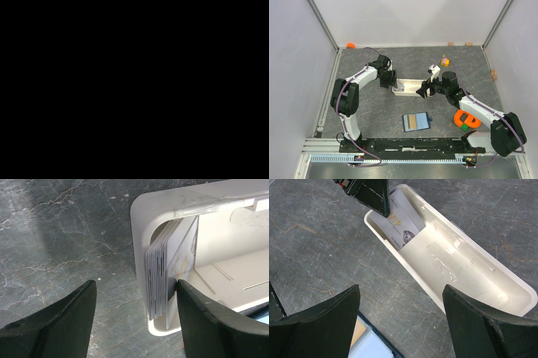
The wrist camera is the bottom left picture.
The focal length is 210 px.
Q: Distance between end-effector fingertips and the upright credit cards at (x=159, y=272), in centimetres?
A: roughly 3.1 cm
